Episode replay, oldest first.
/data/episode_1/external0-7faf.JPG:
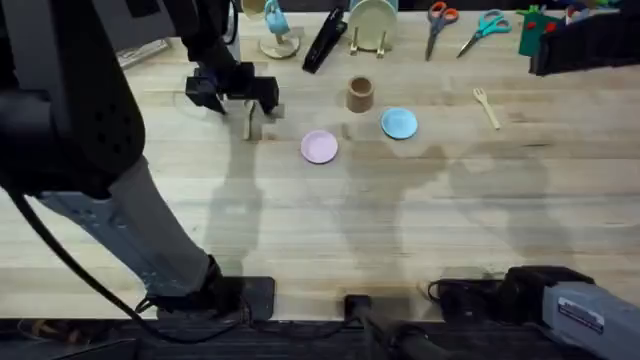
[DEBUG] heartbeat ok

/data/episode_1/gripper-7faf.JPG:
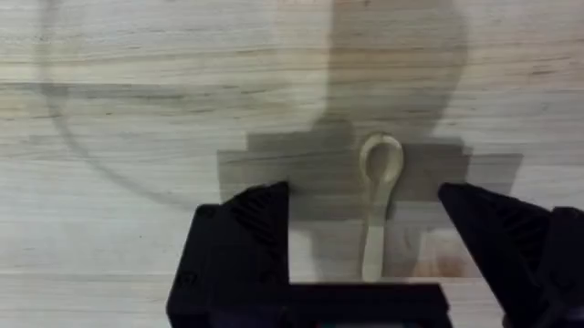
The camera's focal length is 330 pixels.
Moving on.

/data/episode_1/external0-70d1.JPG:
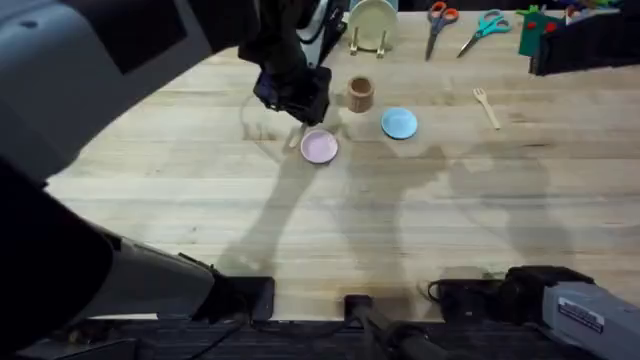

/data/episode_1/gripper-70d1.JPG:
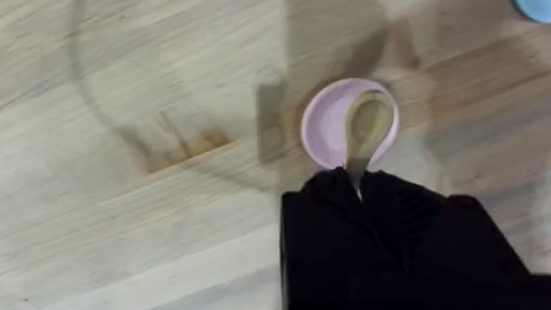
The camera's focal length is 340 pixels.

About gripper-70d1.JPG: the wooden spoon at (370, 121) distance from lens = 19.4 centimetres
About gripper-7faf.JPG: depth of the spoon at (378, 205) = 21.0 centimetres
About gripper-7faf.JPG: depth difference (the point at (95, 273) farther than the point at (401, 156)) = 4.0 centimetres
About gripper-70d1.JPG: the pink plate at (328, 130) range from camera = 28.6 centimetres
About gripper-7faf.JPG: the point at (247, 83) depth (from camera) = 17.5 centimetres
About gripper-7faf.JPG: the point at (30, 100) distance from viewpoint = 17.9 centimetres
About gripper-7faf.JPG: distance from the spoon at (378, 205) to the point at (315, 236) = 4.6 centimetres
